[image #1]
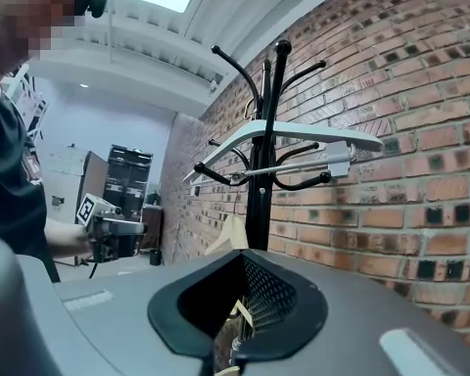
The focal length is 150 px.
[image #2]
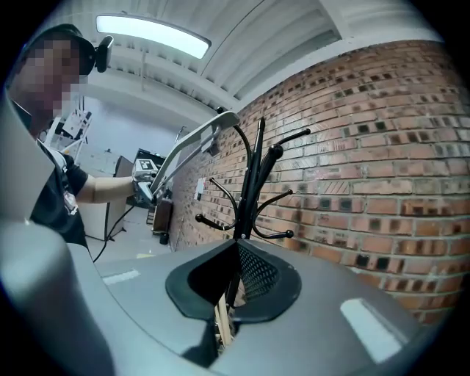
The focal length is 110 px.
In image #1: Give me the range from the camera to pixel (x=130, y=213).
3.71 m

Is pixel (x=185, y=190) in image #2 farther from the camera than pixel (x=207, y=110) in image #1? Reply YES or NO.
YES

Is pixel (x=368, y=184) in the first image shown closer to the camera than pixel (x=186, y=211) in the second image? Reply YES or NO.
YES

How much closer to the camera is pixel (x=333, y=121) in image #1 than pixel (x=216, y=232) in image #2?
0.48 m

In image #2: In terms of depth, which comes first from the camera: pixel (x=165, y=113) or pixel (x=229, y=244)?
pixel (x=229, y=244)

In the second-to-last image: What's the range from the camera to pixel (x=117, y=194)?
3.50 m

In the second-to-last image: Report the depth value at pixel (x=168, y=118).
3.98 m

